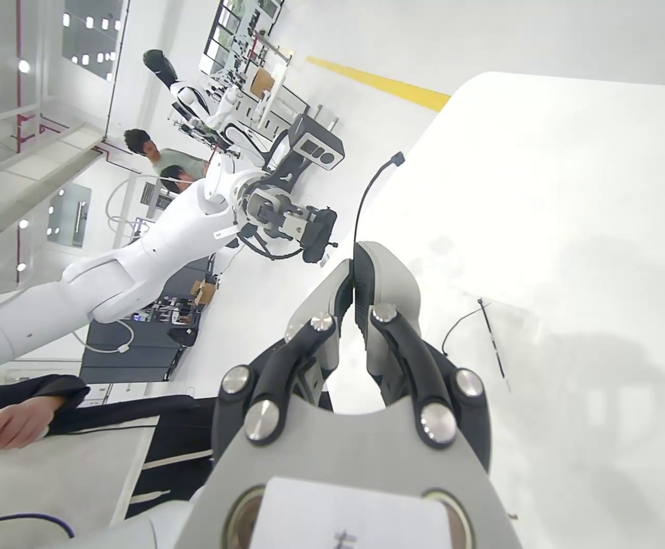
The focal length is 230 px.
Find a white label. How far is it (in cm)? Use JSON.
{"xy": [298, 515], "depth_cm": 4.5}
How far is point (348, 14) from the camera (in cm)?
327.9
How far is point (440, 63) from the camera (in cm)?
156.8
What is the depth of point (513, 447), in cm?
22.8
